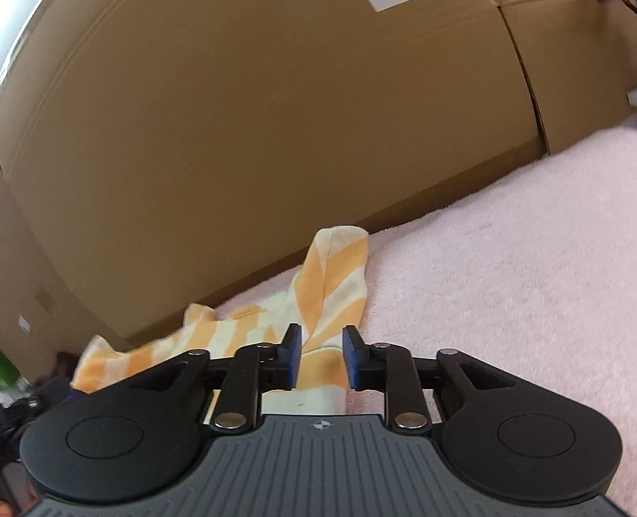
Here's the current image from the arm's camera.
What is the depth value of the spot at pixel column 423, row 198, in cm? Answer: around 23.9 cm
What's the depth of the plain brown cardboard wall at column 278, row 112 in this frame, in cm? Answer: around 21.1 cm
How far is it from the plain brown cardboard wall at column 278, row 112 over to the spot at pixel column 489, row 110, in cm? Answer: around 16.1 cm
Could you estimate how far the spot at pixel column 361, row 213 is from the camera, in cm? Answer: around 25.4 cm
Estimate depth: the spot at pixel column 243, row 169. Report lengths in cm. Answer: around 24.2 cm
